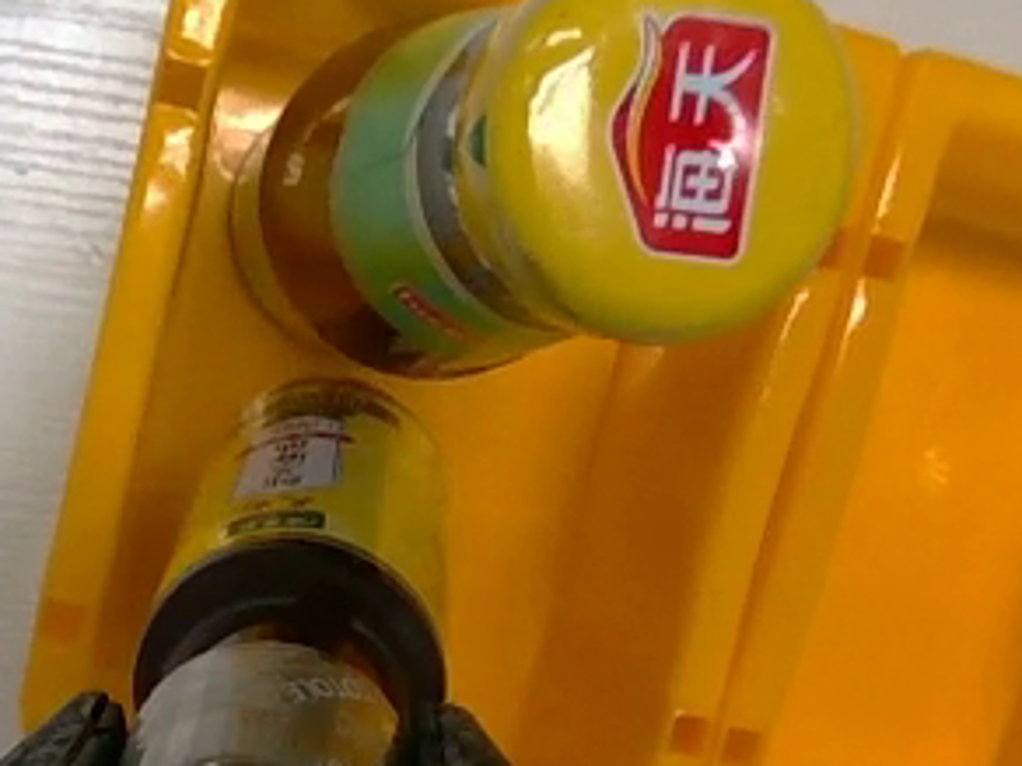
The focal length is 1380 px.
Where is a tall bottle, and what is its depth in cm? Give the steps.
Pixel: (621, 152)
Edges: (519, 5), (569, 333)
Apparent span = sqrt((569 - 519)^2 + (333 - 5)^2) = 332 px
True span: about 2.7 cm
Depth = focal length * true span / apparent span = 1380 * 2.7 / 332 = 11.2 cm
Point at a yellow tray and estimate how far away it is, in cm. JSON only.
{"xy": [1002, 596], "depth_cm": 32.8}
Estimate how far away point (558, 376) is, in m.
0.307
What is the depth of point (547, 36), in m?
0.111
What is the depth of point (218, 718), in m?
0.123
